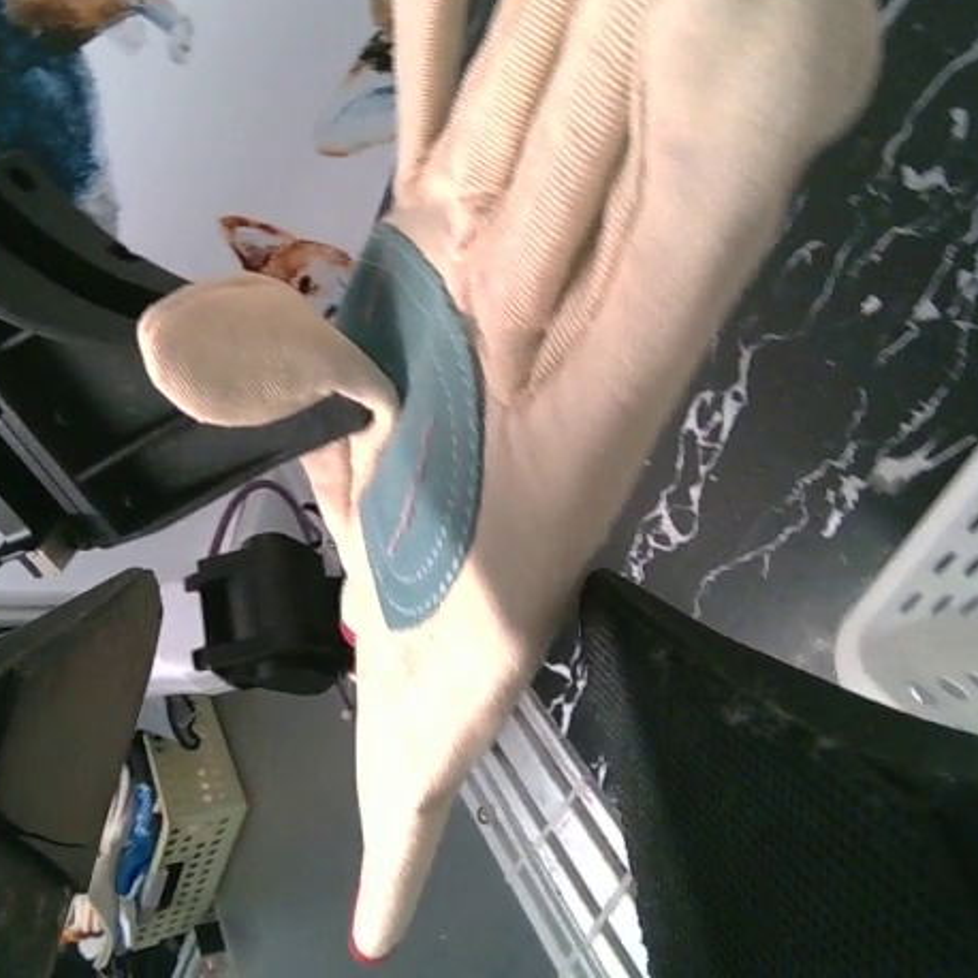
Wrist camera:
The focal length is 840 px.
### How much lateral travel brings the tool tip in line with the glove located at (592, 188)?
right: 0.032 metres

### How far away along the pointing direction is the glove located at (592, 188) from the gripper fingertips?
~0.024 metres

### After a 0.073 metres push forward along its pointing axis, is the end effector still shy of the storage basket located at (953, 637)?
no

